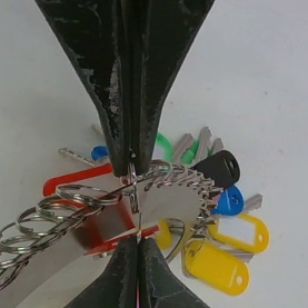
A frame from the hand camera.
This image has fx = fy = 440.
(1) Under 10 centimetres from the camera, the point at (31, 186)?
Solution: nope
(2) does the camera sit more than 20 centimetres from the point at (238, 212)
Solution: yep
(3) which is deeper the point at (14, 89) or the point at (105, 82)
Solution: The point at (14, 89) sits farther back.
